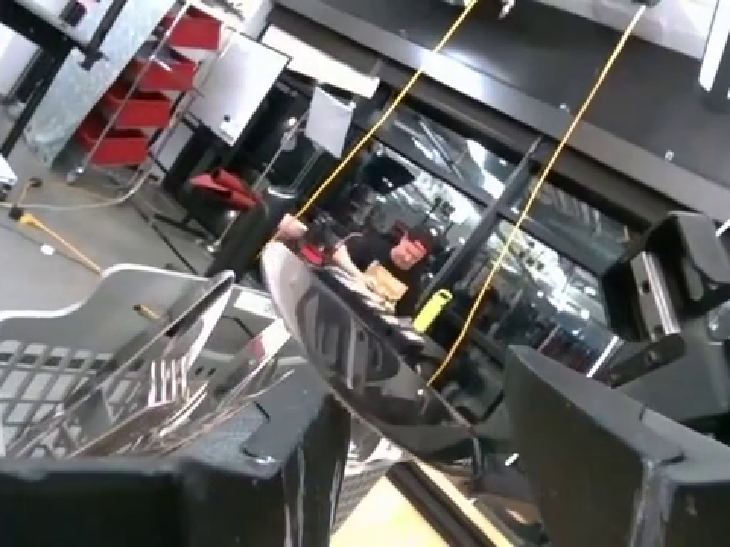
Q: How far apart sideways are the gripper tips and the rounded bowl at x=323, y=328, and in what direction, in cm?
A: left: 1.9
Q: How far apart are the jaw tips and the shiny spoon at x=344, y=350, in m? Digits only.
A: 0.025
